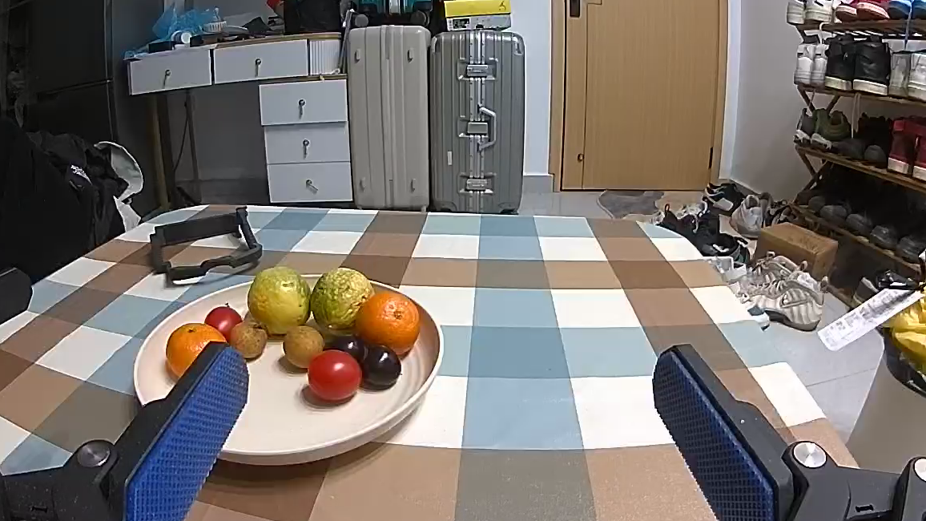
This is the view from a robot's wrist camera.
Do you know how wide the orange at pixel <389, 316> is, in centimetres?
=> I'd say 3.9 cm.
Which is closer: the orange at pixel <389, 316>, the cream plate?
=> The cream plate is closer to the camera.
